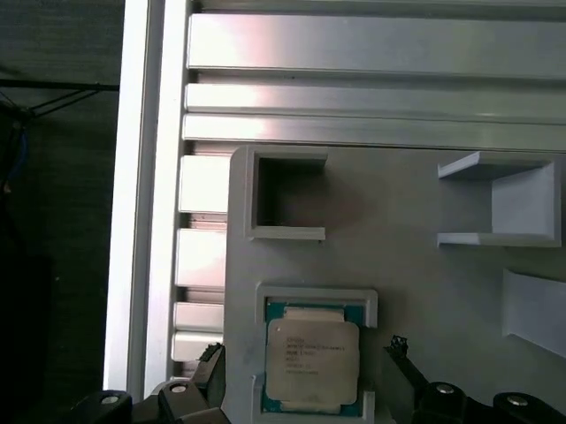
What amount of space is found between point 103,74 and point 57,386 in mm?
950

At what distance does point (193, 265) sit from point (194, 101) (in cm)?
9.0

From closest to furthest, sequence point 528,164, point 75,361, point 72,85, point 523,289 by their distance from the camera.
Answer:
point 528,164
point 523,289
point 72,85
point 75,361

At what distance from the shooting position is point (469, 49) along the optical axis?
0.611 ft

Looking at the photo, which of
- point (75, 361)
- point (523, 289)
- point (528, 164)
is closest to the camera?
point (528, 164)

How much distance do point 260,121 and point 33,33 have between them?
129.2 centimetres

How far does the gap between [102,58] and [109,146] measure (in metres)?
0.275

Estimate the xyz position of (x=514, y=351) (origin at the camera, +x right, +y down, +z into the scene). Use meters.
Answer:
(0.117, 0.068, 0.175)

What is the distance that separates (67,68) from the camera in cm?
107.3

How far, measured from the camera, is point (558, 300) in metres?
0.143

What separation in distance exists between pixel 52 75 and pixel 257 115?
3.910 feet

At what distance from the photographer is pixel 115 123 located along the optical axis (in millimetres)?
1053

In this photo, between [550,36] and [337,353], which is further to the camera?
[550,36]

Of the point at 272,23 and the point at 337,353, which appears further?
the point at 272,23

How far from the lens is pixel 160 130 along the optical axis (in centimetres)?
19.2

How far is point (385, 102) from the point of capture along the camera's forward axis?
7.41 inches

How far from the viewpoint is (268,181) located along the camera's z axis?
0.575 feet

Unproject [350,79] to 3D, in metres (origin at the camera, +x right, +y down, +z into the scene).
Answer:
(0.038, -0.075, 0.191)

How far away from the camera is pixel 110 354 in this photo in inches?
7.43

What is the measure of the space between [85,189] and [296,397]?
108.6cm

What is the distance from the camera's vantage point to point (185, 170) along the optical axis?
19.1 cm

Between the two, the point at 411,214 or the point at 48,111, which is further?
the point at 48,111

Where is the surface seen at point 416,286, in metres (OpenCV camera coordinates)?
(0.068, 0.035, 0.177)
